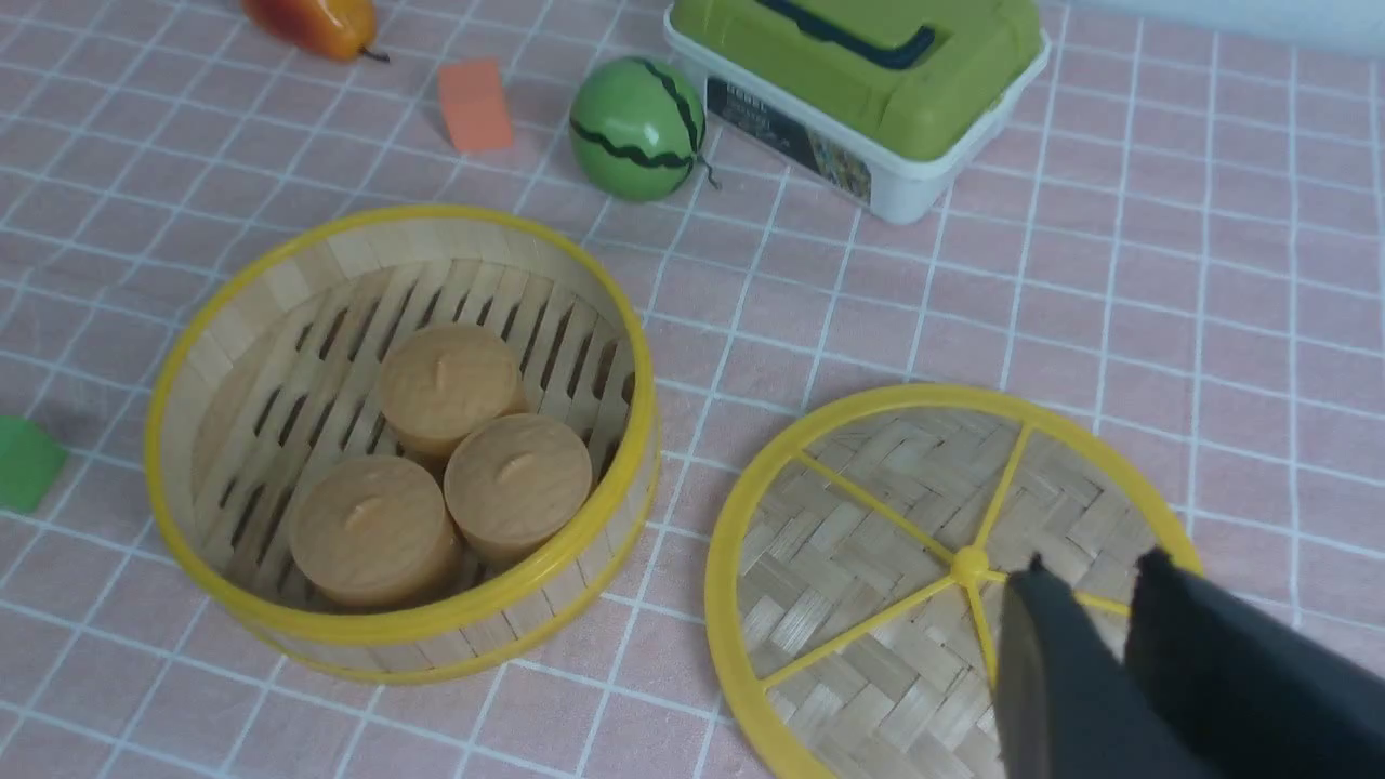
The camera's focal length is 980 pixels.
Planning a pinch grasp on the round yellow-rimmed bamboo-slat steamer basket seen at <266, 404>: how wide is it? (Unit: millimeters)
222
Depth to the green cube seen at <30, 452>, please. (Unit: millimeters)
498
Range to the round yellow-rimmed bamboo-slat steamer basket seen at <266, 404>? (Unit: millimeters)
479
